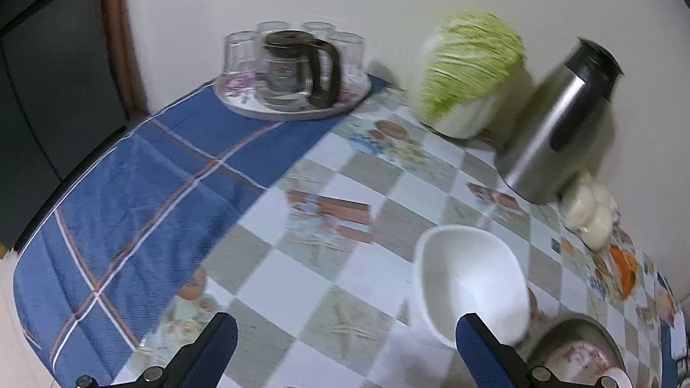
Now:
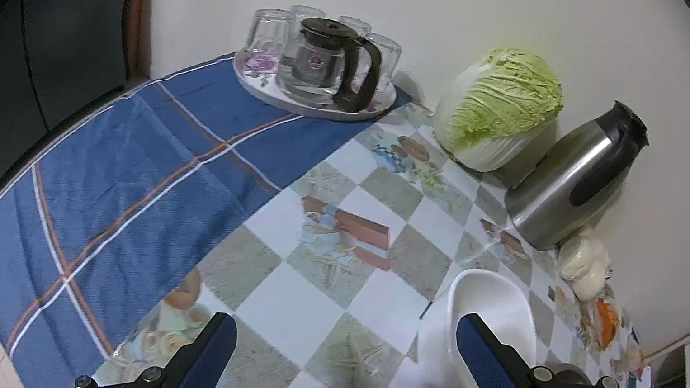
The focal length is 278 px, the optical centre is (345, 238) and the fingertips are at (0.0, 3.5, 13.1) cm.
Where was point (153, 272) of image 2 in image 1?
[168, 274]
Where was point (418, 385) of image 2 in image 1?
[412, 346]
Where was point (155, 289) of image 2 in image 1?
[170, 288]
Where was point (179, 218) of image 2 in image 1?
[184, 228]
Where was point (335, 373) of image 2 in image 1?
[327, 339]
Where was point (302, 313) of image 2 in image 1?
[293, 289]
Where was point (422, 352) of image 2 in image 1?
[413, 315]
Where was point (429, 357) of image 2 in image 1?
[421, 320]
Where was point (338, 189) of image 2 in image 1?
[318, 179]
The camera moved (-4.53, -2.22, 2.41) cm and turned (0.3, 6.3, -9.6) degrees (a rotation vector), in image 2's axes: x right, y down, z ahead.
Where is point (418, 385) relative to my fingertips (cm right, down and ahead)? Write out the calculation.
In image 1: (412, 346)
Lens distortion: too large to triangulate
Estimated depth ~ 20.8 cm
Right of the camera ~ 6.2 cm
Down from the camera ~ 12.5 cm
Offset = (right, down, depth) - fingertips = (6.2, 12.5, 20.8) - (0.0, 3.5, 13.1) = (6.2, 9.0, 7.7) cm
Between the fingers? no
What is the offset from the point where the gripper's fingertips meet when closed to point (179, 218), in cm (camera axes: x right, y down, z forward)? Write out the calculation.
In image 1: (184, 228)
Lens distortion: too large to triangulate
Estimated depth ~ 21.1 cm
Right of the camera ~ -14.4 cm
Down from the camera ~ -1.7 cm
Offset = (right, down, depth) - fingertips = (-14.4, -1.7, 21.1) - (0.0, 3.5, 13.1) = (-14.4, -5.2, 8.0) cm
Between the fingers? no
